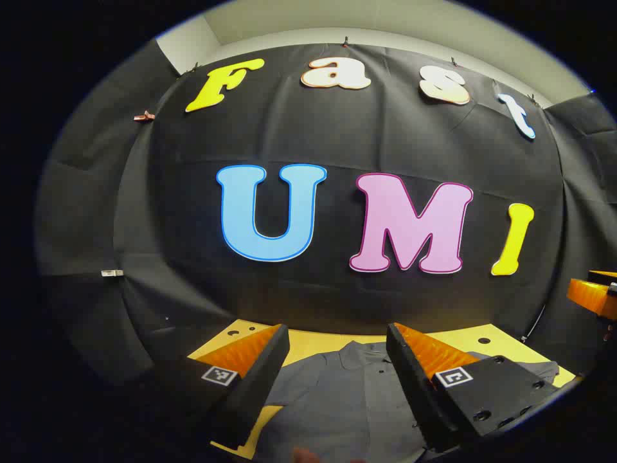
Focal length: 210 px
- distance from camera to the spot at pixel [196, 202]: 61.1 centimeters
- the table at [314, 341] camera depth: 60.5 centimeters
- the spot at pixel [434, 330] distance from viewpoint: 56.7 centimeters
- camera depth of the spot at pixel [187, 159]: 60.3 centimeters
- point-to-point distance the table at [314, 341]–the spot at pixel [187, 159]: 84.0 centimeters
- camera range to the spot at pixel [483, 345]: 41.2 centimeters
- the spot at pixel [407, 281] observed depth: 55.8 centimeters
